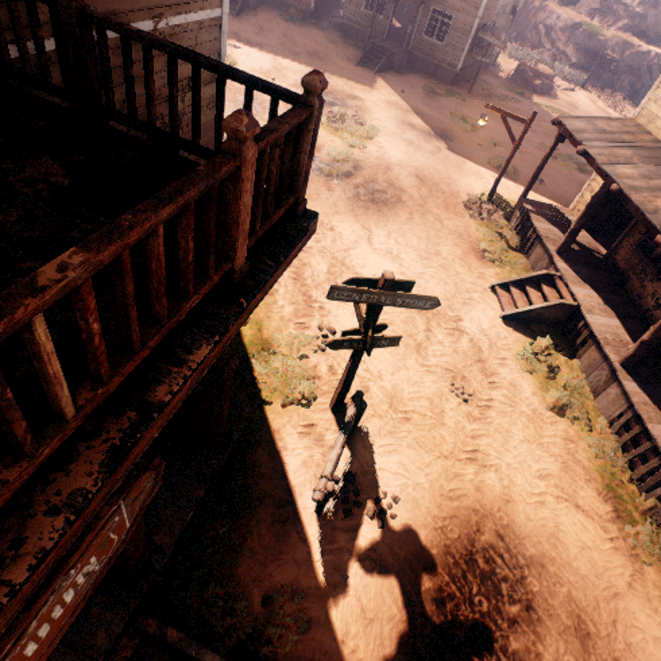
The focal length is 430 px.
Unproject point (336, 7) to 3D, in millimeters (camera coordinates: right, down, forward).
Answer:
(458, -23421, 29399)

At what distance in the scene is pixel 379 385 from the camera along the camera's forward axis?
346 inches

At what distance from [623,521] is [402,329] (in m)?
5.56

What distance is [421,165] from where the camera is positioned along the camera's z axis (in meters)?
16.0

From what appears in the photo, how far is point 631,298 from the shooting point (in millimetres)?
11117

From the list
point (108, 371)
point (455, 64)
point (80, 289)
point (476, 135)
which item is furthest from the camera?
point (455, 64)

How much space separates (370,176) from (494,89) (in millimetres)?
17175

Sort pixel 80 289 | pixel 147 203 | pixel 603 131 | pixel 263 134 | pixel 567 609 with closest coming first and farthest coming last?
pixel 80 289
pixel 147 203
pixel 263 134
pixel 567 609
pixel 603 131

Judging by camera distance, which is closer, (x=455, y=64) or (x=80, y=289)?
(x=80, y=289)

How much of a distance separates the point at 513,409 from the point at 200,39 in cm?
886

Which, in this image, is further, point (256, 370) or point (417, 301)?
point (256, 370)

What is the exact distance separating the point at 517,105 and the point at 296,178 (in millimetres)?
26790

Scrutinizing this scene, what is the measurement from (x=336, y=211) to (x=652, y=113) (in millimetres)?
9391

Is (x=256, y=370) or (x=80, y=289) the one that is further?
(x=256, y=370)

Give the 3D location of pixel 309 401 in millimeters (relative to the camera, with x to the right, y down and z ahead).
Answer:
(-350, 1261, 8098)

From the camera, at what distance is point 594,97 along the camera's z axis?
29949 mm

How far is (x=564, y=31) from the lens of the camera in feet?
106

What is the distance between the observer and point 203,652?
5.13 m

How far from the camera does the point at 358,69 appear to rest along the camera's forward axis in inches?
860

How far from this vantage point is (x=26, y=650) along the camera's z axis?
2.16 meters

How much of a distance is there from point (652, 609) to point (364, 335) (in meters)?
6.59

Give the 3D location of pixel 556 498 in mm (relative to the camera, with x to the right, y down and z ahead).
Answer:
(4195, 3075, 7943)

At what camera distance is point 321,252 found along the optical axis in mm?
11169
